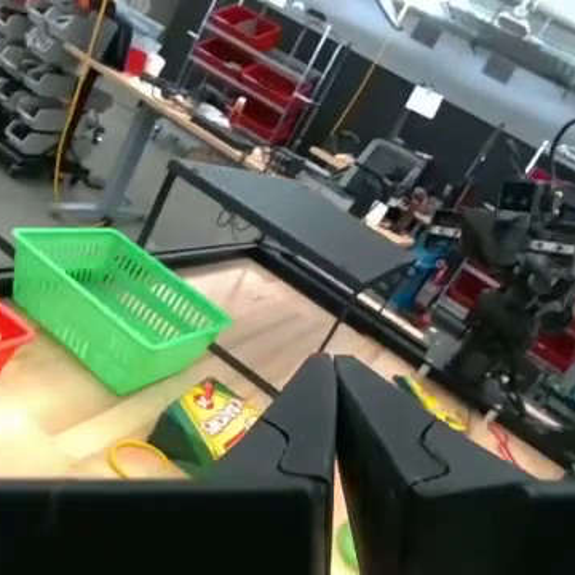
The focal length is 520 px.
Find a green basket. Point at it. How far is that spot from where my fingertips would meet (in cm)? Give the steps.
Where the fingertips would meet: pixel (334, 382), depth ≈ 11.0 cm
Green basket: pixel (85, 304), depth ≈ 35.6 cm
Ahead = object depth - fingertip depth = 35.6 - 11.0 = 24.6 cm
Right of the fingertips ≈ -14.9 cm
Down from the fingertips ≈ -1.1 cm
Total distance = √(ahead² + right² + down²) = √(24.6² + (-14.9)² + (-1.1)²) = 28.8 cm
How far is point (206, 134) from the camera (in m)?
2.29
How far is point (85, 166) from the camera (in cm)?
312.0
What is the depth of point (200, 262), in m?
0.67
